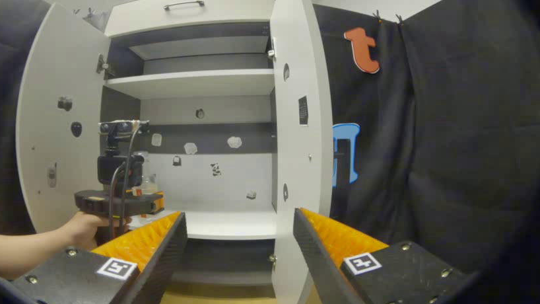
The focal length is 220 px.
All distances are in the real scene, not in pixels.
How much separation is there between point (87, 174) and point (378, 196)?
45.73 inches

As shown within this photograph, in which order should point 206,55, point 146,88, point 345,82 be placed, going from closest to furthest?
point 146,88 → point 206,55 → point 345,82

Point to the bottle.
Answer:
(146, 184)

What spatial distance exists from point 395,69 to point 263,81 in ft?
2.739

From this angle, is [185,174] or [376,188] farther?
[376,188]

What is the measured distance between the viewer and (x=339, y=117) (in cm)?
88.2

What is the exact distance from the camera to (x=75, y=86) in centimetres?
29.1

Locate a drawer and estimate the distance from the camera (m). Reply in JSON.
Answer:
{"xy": [189, 9], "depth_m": 0.416}

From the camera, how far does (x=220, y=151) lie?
0.726 m

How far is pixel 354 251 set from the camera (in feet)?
0.319

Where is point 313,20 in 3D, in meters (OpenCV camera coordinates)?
(0.062, -0.181, 0.215)

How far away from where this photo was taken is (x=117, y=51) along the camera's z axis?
1.437ft

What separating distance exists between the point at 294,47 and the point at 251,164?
0.519 m

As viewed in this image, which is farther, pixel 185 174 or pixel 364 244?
pixel 185 174

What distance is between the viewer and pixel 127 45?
0.470 meters

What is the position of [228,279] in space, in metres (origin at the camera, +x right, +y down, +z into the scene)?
(-0.112, 0.481, 0.568)

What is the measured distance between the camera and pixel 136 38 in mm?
436

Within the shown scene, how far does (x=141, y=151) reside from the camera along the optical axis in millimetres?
684

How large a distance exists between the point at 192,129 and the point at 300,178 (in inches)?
20.75
